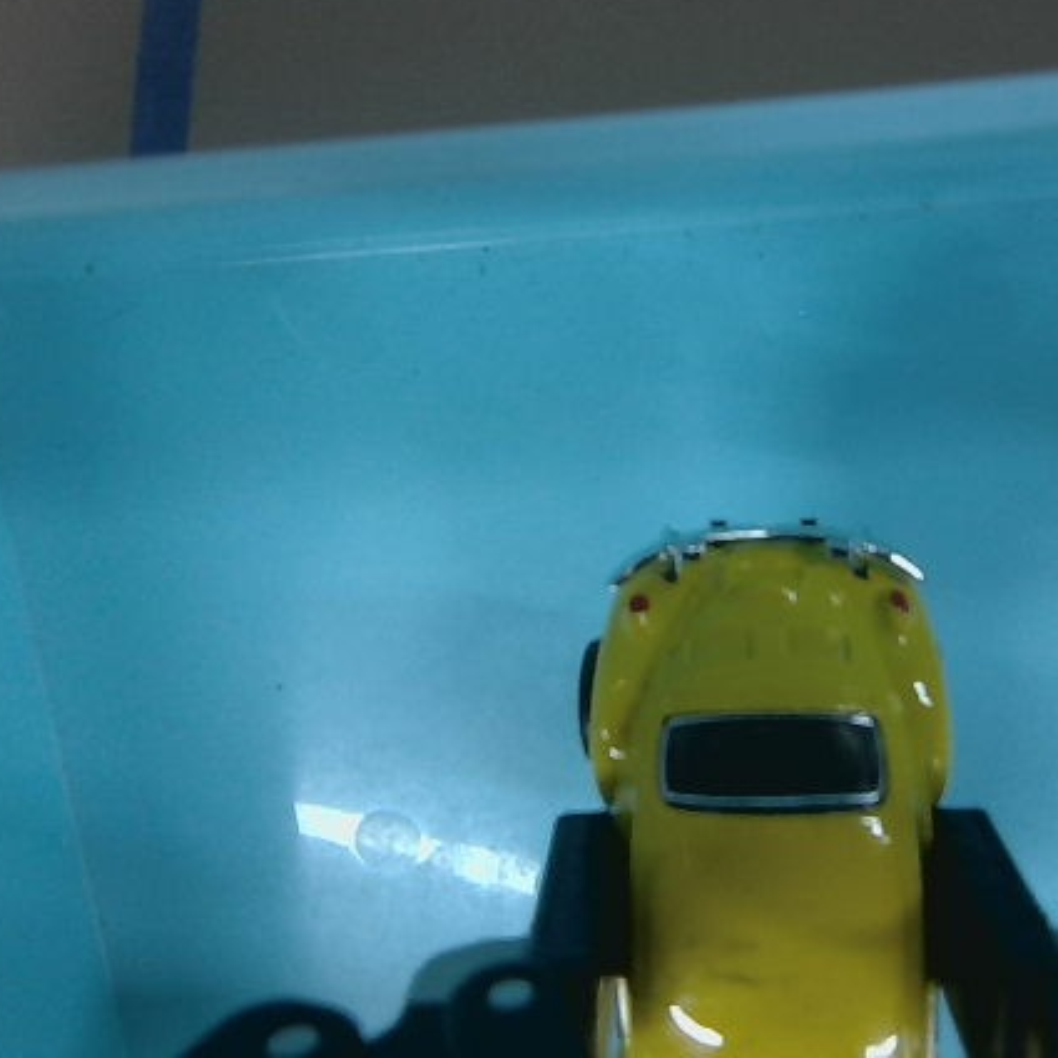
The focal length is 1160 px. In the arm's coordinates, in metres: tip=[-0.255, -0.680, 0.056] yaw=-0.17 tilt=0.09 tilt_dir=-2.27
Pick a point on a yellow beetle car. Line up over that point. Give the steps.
Yellow beetle car: at (765, 835)
Where the gripper would land: (770, 880)
Error right in the picture ≈ -0.001 m
Error up in the picture ≈ 0.018 m
Picture right, in the arm's axes = (cos(yaw), sin(yaw)) = (cos(-0.17), sin(-0.17)) = (0.986, -0.169)
Picture up, in the arm's axes = (-sin(yaw), cos(yaw)) = (0.169, 0.986)
Move = error right × picture right + error up × picture up = -0.001 × (0.986, -0.169) + 0.018 × (0.169, 0.986) = (0.002, 0.018) m
New position = tip + move = (-0.255, -0.680) + (0.002, 0.018) = (-0.253, -0.662) m
Distance to move = √(0.002² + 0.018²) = 0.018 m
Lined up before moving (within 0.02 m)? 0.018 < 0.02, so yes
